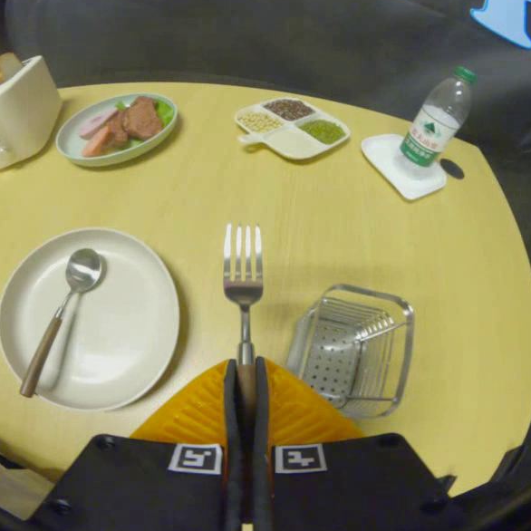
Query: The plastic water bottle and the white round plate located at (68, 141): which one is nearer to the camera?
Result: From the camera's viewpoint, the closer of the plastic water bottle and the white round plate located at (68, 141) is the plastic water bottle.
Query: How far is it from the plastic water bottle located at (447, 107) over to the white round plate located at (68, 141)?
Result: The distance from the plastic water bottle located at (447, 107) to the white round plate located at (68, 141) is 0.594 metres.
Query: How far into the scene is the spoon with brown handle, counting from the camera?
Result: The photo places the spoon with brown handle at a depth of 0.286 metres.
